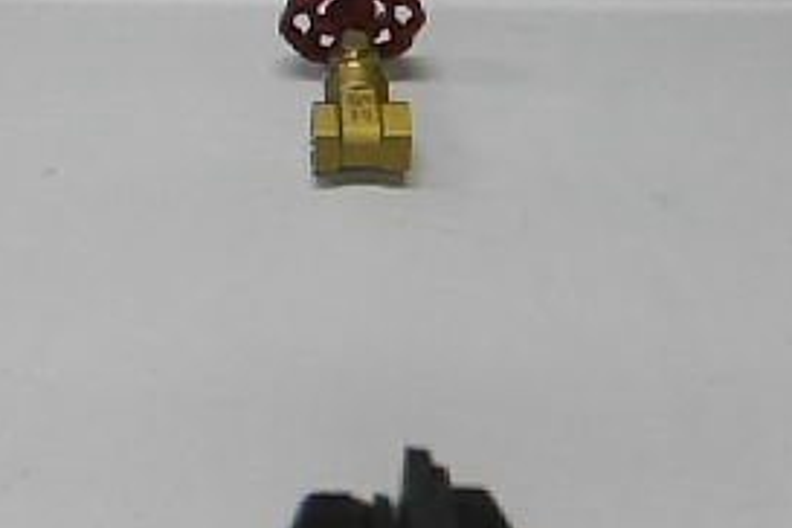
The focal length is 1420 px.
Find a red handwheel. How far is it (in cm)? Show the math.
Location: (340, 1)
Edges: (281, 17), (417, 5)
Size in the image = sqrt((417 - 281)^2 + (17 - 5)^2) = 137 px
True size ≈ 5.0 cm
Depth = focal length * true size / size in the image = 1420 * 5.0 / 137 = 51.8 cm
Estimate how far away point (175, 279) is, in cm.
46.0
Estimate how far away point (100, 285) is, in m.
0.46
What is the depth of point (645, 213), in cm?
49.1
